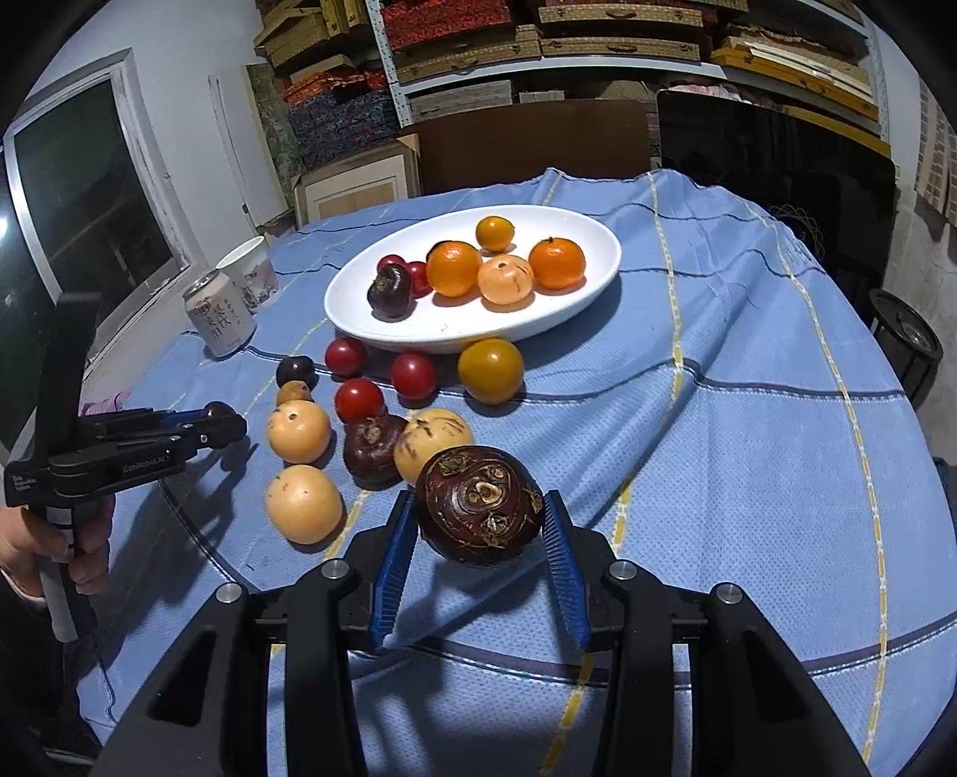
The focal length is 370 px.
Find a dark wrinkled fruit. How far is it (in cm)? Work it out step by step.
Pixel: (370, 438)
Edges: (366, 483), (378, 416)
Apparent span = sqrt((378 - 366)^2 + (483 - 416)^2) = 68 px
Physical span: about 3.7 cm
Depth = focal length * physical span / apparent span = 370 * 3.7 / 68 = 20.1 cm
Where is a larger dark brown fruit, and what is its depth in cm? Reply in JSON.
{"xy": [479, 513], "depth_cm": 10.6}
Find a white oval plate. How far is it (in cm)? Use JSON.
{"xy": [433, 319], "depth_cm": 27.8}
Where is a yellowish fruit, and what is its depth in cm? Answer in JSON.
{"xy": [304, 502], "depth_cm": 15.9}
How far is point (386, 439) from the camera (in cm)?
18.7
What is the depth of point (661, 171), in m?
0.438
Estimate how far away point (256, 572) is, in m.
0.164
